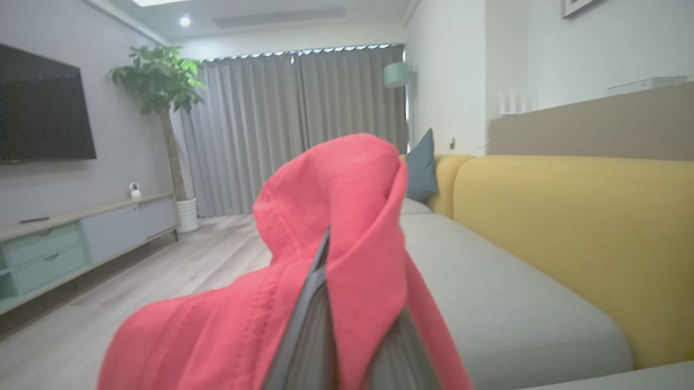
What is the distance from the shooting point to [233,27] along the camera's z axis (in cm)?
313.2

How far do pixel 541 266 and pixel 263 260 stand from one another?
1709 mm

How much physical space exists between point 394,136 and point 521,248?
2853mm

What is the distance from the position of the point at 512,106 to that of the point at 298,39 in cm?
279.6

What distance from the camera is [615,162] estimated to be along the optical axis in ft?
2.299

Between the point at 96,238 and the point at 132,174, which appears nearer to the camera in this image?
the point at 96,238

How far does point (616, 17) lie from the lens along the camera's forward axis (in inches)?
41.18

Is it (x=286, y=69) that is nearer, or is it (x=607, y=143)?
(x=607, y=143)

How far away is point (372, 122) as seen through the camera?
3561 millimetres

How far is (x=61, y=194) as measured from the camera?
5.968 ft

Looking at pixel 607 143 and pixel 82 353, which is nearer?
pixel 607 143

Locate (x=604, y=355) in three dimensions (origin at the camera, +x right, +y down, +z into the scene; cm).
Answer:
(53.6, 31.0, 52.1)

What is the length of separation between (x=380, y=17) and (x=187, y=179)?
10.440 feet

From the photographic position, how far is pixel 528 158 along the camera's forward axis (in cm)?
104.5

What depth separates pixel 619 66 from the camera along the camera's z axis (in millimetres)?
1064

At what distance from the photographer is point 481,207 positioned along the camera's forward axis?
124.0 cm

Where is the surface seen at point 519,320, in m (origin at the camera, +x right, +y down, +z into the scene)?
(0.384, 0.254, 0.581)
